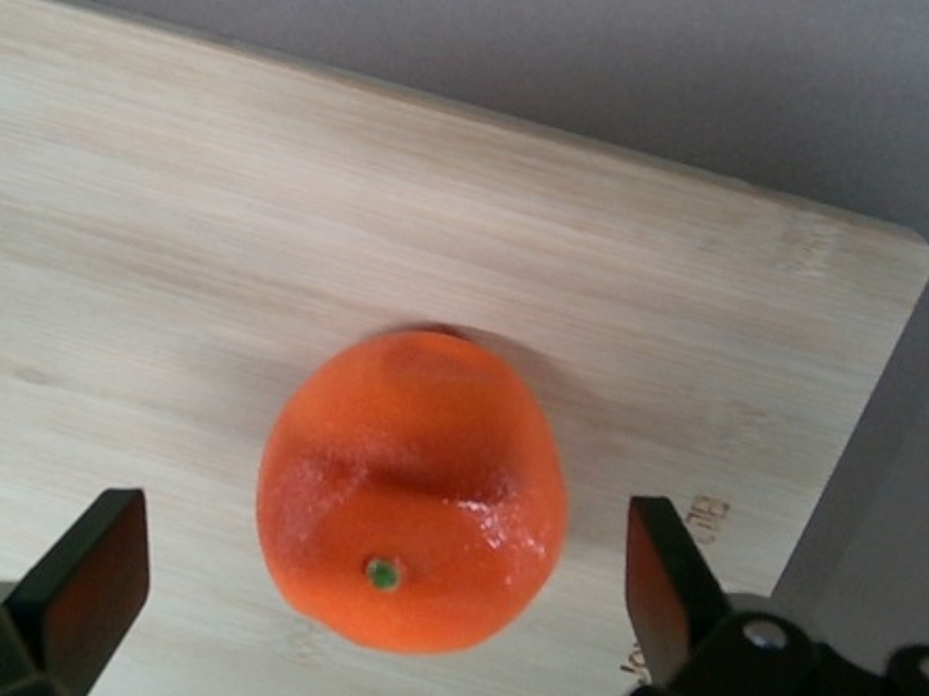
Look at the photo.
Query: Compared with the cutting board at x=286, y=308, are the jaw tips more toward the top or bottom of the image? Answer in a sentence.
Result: The jaw tips are nearer the bottom of the image than the cutting board at x=286, y=308.
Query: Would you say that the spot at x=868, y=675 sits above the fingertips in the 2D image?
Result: No.
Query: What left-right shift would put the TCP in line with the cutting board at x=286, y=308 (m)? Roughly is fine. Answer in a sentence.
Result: The lateral move that lines the hand up with the cutting board at x=286, y=308 is 0.03 metres left.
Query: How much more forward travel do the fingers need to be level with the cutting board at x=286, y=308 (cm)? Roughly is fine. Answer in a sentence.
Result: Counting only the direction the gripper points, the cutting board at x=286, y=308 is ahead of the jaw tips by 6 centimetres.
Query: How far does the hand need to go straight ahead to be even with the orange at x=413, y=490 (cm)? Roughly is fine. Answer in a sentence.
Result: The along-axis distance from the fingertips to the orange at x=413, y=490 works out to 1 centimetre.
